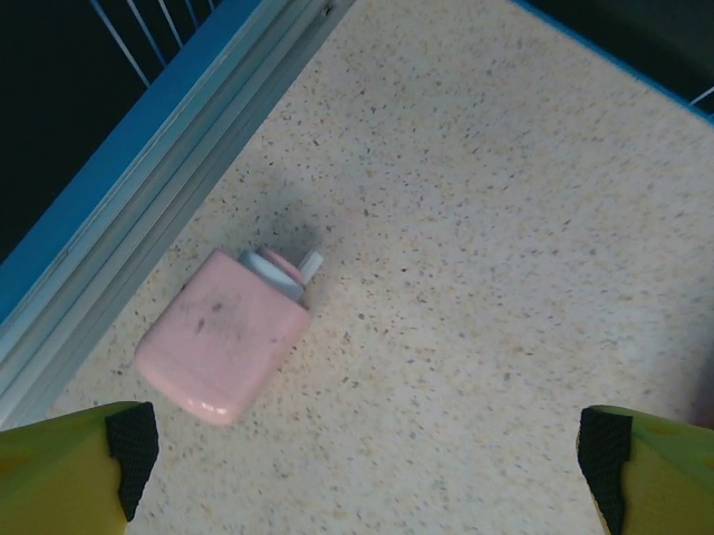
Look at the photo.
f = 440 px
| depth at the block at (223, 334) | 18.2 centimeters |
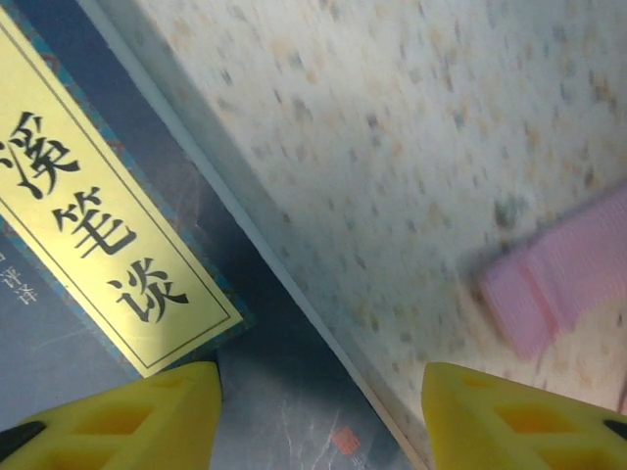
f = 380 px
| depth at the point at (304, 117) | 8.7 centimeters |
